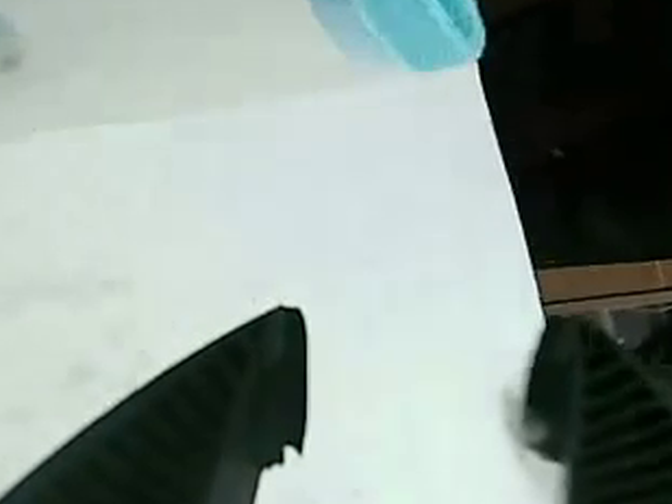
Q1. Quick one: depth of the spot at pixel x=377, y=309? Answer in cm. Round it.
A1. 43 cm

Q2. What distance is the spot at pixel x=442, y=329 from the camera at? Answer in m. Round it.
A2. 0.46 m

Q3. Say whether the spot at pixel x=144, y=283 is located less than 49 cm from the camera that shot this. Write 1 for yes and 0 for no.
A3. 1

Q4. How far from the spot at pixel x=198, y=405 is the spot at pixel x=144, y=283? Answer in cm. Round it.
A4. 23 cm

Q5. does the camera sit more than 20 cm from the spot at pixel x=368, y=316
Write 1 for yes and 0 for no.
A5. 1

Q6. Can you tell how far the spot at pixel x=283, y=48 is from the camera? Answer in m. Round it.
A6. 0.41 m

